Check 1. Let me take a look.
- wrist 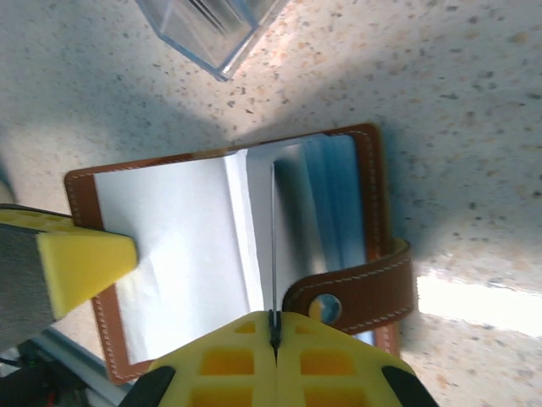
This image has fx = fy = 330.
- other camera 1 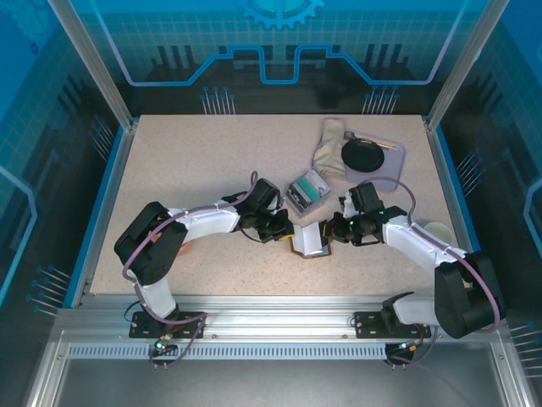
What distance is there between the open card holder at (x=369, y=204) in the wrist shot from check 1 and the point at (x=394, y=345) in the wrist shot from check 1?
5.6 cm

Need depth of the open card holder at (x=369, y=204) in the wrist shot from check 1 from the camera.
11.5 cm

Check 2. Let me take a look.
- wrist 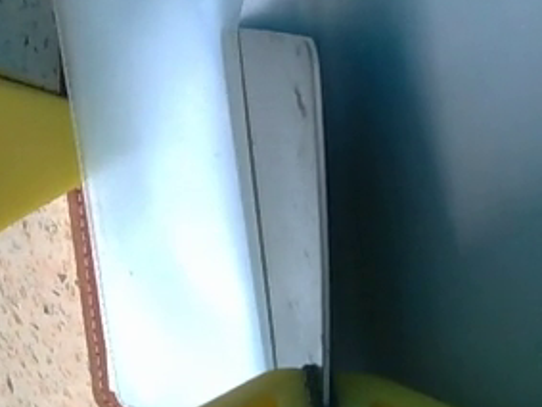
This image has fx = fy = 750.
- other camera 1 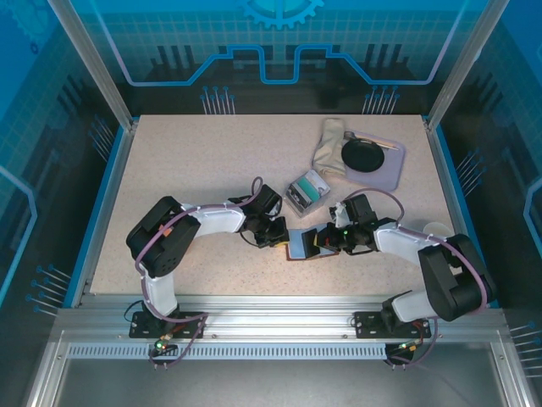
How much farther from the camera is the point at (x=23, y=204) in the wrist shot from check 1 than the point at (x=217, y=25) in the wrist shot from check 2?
25.4 cm

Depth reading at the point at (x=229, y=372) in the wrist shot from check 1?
7.2 cm

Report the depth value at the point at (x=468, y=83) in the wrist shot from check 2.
7.8 cm

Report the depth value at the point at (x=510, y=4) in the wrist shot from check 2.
7.2 cm

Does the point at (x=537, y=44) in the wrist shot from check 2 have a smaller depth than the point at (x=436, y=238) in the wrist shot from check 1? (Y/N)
Y

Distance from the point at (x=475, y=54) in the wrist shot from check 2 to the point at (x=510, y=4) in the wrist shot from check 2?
0.6 cm

